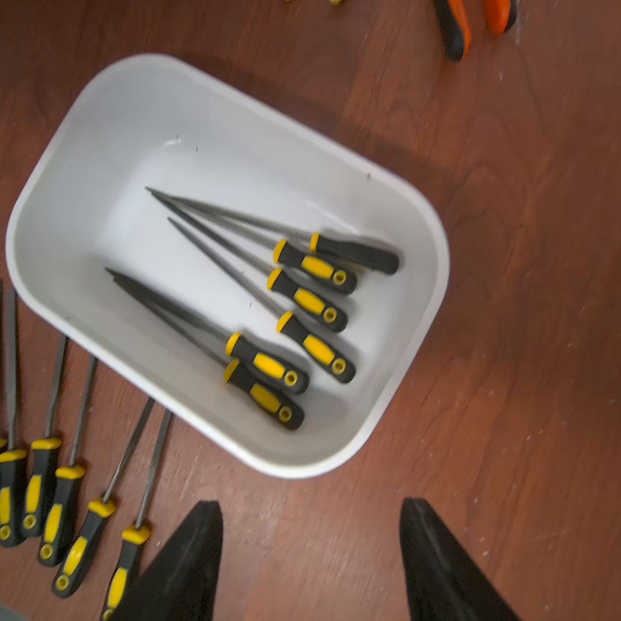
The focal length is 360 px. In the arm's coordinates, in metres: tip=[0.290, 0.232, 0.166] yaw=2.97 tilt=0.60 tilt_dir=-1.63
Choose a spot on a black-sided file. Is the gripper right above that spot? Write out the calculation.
Black-sided file: at (353, 254)
Going straight down, the gripper lands at: (332, 450)
Gap right in the picture ~ 0.014 m
Gap up in the picture ~ 0.109 m
Picture right, in the arm's axes = (cos(yaw), sin(yaw)) = (cos(2.97), sin(2.97)) = (-0.985, 0.171)
Picture up, in the arm's axes = (-sin(yaw), cos(yaw)) = (-0.171, -0.985)
Move = gap right * picture right + gap up * picture up = 0.014 * (-0.985, 0.171) + 0.109 * (-0.171, -0.985) = (-0.032, -0.105) m
New position = tip + move = (0.290, 0.232) + (-0.032, -0.105) = (0.258, 0.127) m
Distance to move = sqrt((-0.032)**2 + (-0.105)**2) = 0.110 m
Lined up (within 0.02 m)? 0.110 >= 0.02, so no
